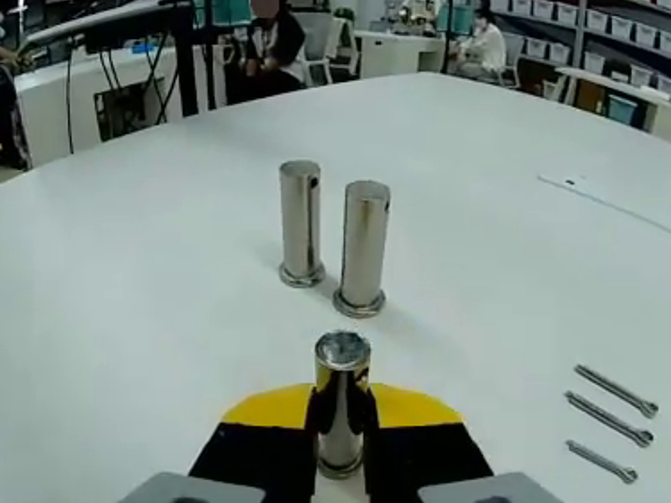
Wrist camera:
Need the closer of pixel (86, 29) and pixel (525, 29) to the camera. Tell me briefly. -> It looks like pixel (86, 29) is nearer.
Which is the far one, pixel (194, 425) or pixel (344, 54)? Tell me briefly. -> I think pixel (344, 54).
What's the camera's distance to pixel (47, 124)? Tell me briefly. -> About 1.32 m from the camera.
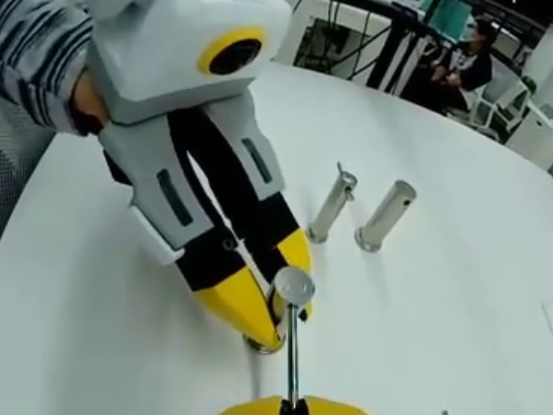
Need the closer of pixel (397, 316) and pixel (121, 36) to the camera. Tell me briefly. -> It looks like pixel (121, 36) is nearer.
Which is the far one, pixel (315, 89) or pixel (410, 70)? Tell me briefly. -> I think pixel (410, 70).
What's the camera's distance to pixel (501, 147)? Tell me briefly. -> About 0.65 m from the camera.
